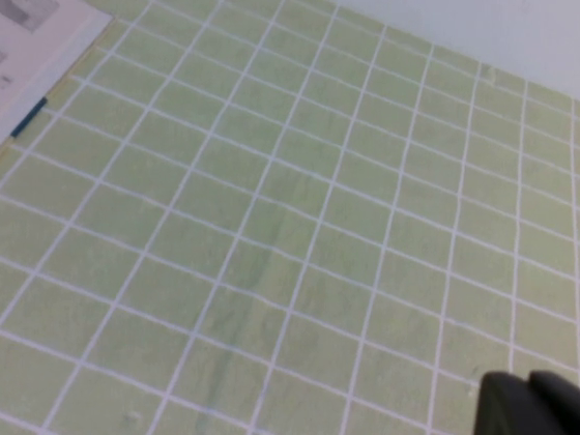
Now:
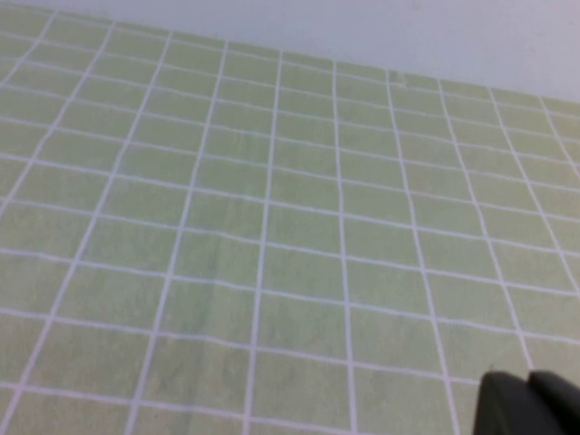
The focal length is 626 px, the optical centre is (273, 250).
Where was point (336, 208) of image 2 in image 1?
[390, 200]
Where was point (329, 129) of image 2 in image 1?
[407, 119]
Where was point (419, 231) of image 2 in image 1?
[457, 236]
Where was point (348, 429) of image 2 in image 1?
[346, 391]
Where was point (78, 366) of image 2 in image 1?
[157, 296]
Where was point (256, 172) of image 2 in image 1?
[330, 152]
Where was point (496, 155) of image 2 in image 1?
[554, 173]
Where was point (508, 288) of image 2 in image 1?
[516, 304]
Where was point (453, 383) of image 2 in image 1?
[439, 375]
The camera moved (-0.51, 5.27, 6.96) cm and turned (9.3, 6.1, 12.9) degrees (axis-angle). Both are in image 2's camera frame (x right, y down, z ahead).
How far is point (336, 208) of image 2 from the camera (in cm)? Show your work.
Match in image 1: (390, 200)
Lens distortion: small
With the camera's turn undone = (390, 200) rotated by (-9.3, -6.1, -12.9) degrees = (320, 284)
Shift in y = 284 - 208 = 76 px
Pixels from centre = 284 - 250 = 34 px
Depth = (focal length · move down - pixels from centre · move ahead) / shift = (626 · 5.27 - 34 · 6.96) / 76 = (3299.02 - 236.64) / 76 = 3062.38 / 76 = 40.3 cm
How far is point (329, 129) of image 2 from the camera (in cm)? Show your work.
Match in image 1: (407, 119)
Lens distortion: small
With the camera's turn undone = (407, 119) rotated by (-9.3, -6.1, -12.9) degrees = (317, 205)
Shift in y = 205 - 129 = 76 px
Pixels from centre = 205 - 250 = -45 px
Depth = (focal length · move down - pixels from centre · move ahead) / shift = (626 · 5.27 - (-45) · 6.96) / 76 = (3299.02 - (-313.2)) / 76 = 3612.22 / 76 = 47.5 cm
